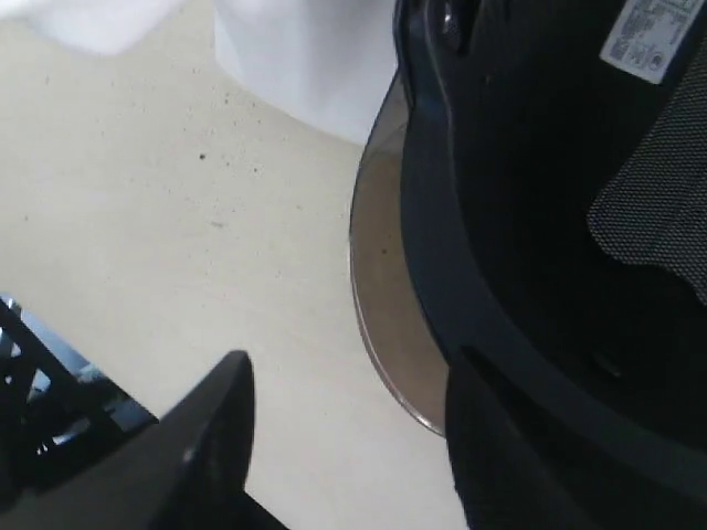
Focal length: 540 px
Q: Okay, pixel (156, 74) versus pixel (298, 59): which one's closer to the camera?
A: Pixel (298, 59)
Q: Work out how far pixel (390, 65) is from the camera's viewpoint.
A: 27.2 cm
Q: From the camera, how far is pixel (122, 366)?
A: 35.7 cm
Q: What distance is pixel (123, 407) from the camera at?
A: 37.5 cm
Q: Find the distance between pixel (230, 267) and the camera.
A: 34.5 cm
